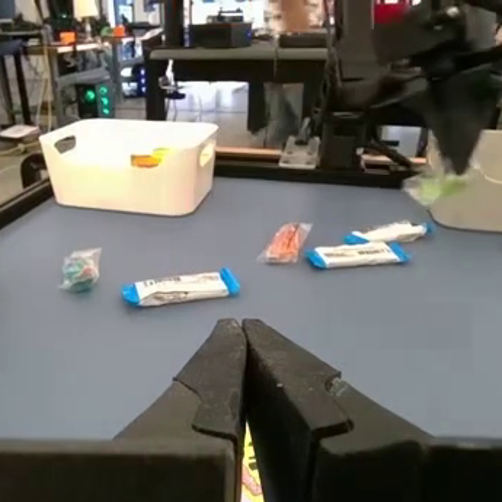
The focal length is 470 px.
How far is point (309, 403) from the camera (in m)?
0.066
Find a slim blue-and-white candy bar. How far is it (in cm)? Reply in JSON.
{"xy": [185, 288], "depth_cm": 37.5}
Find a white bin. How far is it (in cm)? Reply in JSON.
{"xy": [88, 147], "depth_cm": 64.1}
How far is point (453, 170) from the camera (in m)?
0.395
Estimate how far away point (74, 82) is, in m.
4.551
